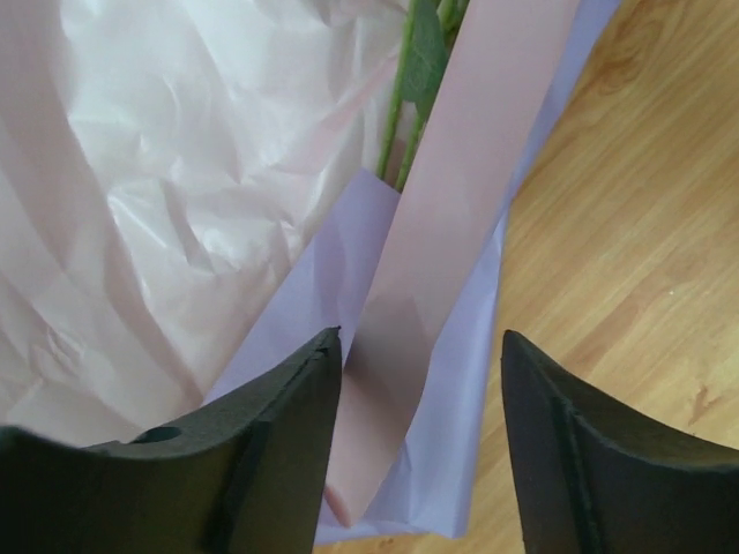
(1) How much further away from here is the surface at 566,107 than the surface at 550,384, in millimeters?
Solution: My estimate is 159mm.
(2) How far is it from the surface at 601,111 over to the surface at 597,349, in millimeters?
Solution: Somewhere around 128mm.
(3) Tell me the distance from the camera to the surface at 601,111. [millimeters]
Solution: It's 254mm away.
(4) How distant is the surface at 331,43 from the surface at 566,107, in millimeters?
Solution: It comes to 127mm.
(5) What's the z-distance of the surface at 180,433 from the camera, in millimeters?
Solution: Estimated at 78mm.
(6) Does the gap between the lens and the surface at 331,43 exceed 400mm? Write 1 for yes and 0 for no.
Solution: 0
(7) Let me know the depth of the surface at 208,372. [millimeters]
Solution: Roughly 283mm.
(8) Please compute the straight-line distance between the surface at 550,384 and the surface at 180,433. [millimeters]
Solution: 67mm
